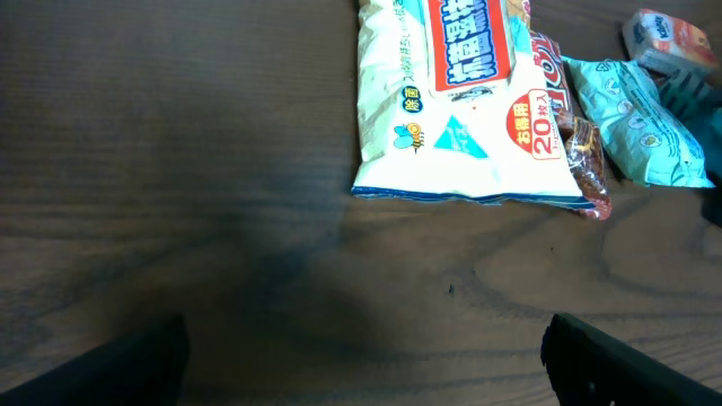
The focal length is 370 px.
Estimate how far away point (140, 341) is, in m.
0.077
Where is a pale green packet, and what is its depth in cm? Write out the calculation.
Pixel: (652, 148)
Endpoints: (590, 62), (680, 185)
Apparent span = sqrt((680 - 590)**2 + (185 - 62)**2) = 152 px
Real span ~ 11.0 cm
Distance from the camera = focal length * real span / apparent span = 370 * 11.0 / 152 = 26.8 cm
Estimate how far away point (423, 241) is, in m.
0.200
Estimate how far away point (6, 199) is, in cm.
15.2
